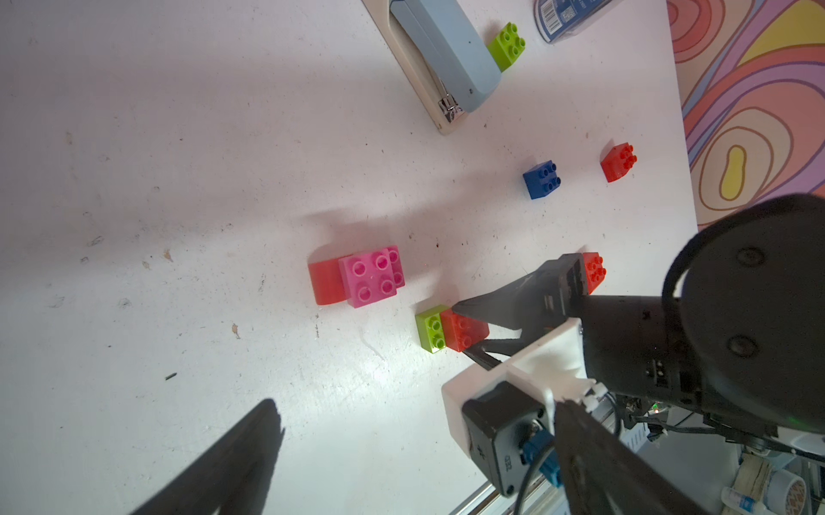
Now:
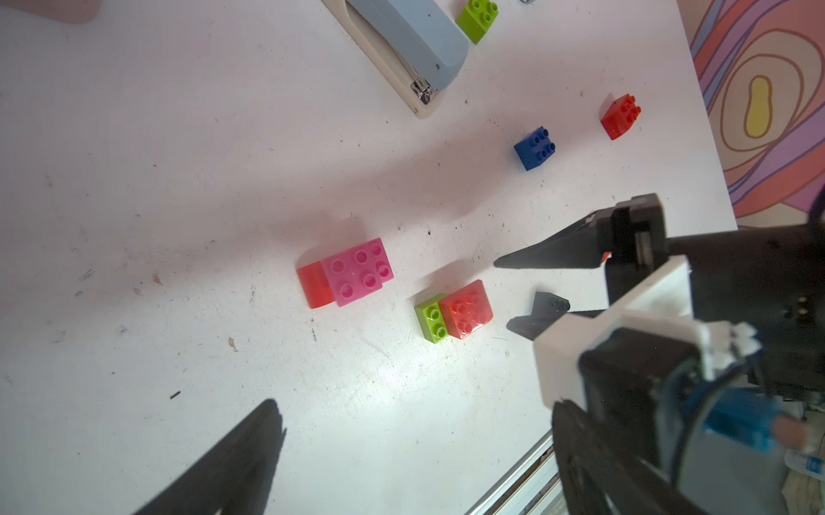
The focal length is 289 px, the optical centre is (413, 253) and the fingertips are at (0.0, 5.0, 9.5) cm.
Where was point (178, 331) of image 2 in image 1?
[182, 311]
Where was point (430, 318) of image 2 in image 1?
[431, 328]
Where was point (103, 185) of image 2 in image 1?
[125, 152]
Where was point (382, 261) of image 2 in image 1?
[397, 268]
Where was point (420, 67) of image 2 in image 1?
[453, 88]
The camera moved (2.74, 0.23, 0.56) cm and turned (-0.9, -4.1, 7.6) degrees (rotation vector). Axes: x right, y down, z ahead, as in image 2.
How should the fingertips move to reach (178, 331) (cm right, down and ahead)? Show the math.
In image 1: (182, 311)
Lens distortion: small
Corrected for the turn = (182, 311) rotated by (0.9, 4.1, -7.6) degrees = (223, 331)
Shift in x = 223 - 178 = 45 px
Pixels from centre = 223 - 413 = -190 px
Depth = (focal length · move right - pixels from centre · move ahead) / shift = (289 · 2.74 - (-190) · 0.56) / 45 = (791.86 - (-106.4)) / 45 = 898.26 / 45 = 20.0 cm
Right of the camera ≈ -16.3 cm
Down from the camera ≈ 5.1 cm
Offset = (right, down, depth) - fingertips = (-16.3, 5.1, 20.0) - (0.0, 5.0, 9.5) = (-16.3, 0.1, 10.5) cm
If I closed now, would that point be between the fingertips? no
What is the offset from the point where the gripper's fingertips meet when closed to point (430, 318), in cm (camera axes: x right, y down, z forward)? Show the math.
In image 1: (431, 328)
Lens distortion: small
Corrected for the turn = (431, 328) rotated by (0.9, 4.1, -7.6) degrees = (461, 319)
Shift in x = 461 - 430 = 31 px
Pixels from centre = 461 - 413 = 48 px
Depth = (focal length · move right - pixels from centre · move ahead) / shift = (289 · 2.74 - 48 · 0.56) / 31 = (791.86 - 26.88) / 31 = 764.98 / 31 = 24.7 cm
Right of the camera ≈ 1.5 cm
Down from the camera ≈ 5.2 cm
Offset = (right, down, depth) - fingertips = (1.5, 5.2, 24.7) - (0.0, 5.0, 9.5) = (1.5, 0.2, 15.2) cm
If I closed now, would that point be between the fingertips? no
